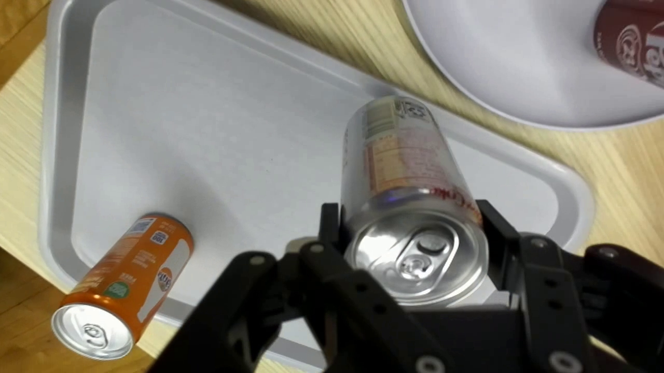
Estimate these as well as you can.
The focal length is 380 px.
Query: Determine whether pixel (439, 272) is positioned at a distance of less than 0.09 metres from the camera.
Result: No.
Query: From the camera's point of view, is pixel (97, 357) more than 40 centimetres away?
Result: No.
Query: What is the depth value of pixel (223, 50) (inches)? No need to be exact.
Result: 10 inches.
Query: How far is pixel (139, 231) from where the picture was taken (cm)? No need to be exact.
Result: 31 centimetres.
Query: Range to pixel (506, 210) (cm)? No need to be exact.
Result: 30 centimetres.
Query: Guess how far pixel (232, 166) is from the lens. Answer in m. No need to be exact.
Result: 0.31 metres.
